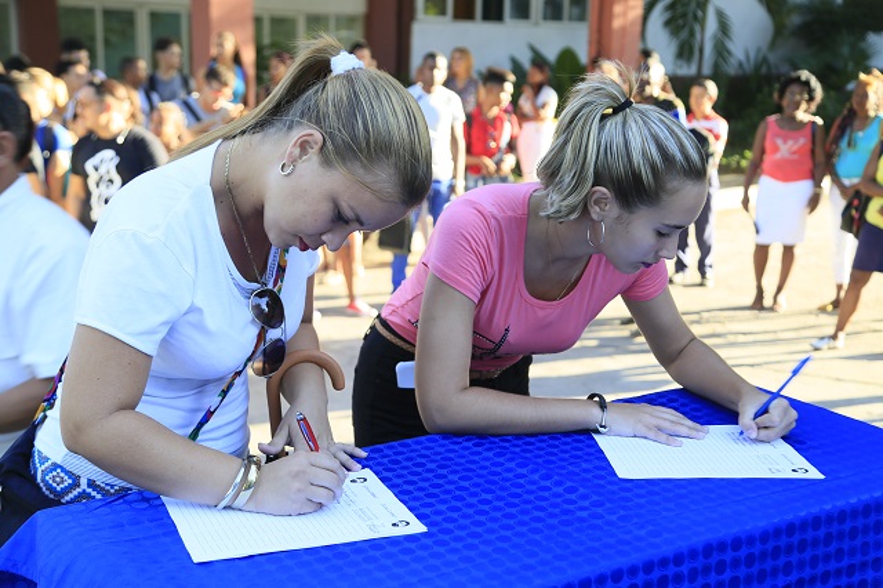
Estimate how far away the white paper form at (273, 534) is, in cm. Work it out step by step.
Edge pixels: (177, 532), (401, 502)
Real span ≈ 34.3 cm
Span in the image = √((401 - 177)² + (532 - 502)²) = 226 px
Focal length ≈ 1000 px
Depth = focal length · real span / span in the image = 1000 · 34.3 / 226 = 151.8 cm
